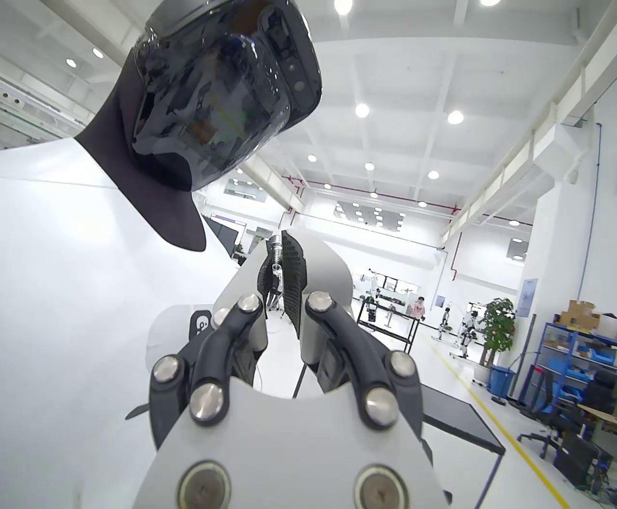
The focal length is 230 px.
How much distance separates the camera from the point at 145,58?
8.00 inches

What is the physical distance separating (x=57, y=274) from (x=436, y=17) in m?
5.34

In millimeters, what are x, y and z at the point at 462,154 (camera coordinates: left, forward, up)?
(-4147, 5678, 2311)

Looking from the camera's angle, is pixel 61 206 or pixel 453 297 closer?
pixel 61 206

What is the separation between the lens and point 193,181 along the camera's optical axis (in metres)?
0.29

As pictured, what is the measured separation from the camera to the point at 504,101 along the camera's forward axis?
4.16m

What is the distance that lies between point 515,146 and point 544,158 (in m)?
1.02

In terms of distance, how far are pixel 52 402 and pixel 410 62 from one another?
5.72 metres

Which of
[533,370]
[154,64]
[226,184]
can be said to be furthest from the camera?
[226,184]

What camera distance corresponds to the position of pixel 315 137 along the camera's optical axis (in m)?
6.78

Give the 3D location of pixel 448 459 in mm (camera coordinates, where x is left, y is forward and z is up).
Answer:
(-518, 736, -738)

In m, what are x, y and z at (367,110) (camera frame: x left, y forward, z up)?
(-1.612, 5.351, 3.167)

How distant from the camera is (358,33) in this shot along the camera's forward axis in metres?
3.95

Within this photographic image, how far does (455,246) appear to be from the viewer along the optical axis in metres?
7.73

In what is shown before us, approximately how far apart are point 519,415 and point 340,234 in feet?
21.25

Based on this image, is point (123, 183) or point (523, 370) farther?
point (523, 370)

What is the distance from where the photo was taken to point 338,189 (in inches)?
350.37

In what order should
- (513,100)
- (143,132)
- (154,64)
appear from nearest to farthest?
1. (154,64)
2. (143,132)
3. (513,100)

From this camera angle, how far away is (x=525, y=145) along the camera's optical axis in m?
4.77

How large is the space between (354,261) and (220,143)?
835.0cm

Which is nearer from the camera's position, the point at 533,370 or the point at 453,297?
the point at 533,370

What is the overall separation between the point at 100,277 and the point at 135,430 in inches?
5.72

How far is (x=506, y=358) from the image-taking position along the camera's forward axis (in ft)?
14.06
